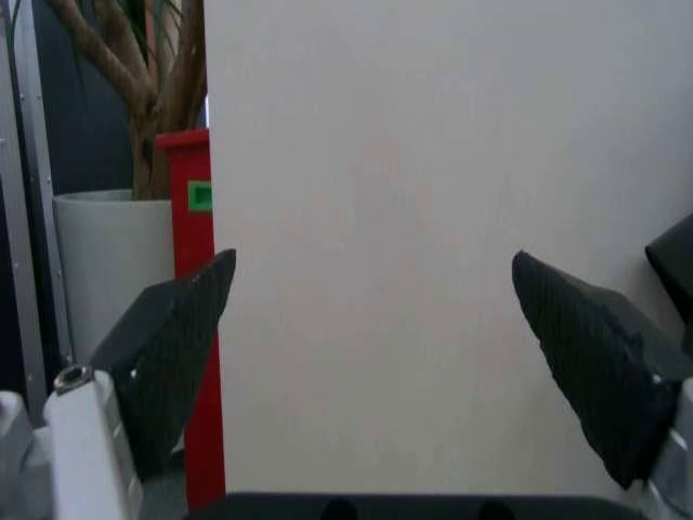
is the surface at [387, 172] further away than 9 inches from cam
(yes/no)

yes

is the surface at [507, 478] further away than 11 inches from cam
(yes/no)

yes

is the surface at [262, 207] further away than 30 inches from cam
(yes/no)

no

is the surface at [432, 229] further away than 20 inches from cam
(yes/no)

no

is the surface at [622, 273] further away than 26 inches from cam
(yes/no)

no

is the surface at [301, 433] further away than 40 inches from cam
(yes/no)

no

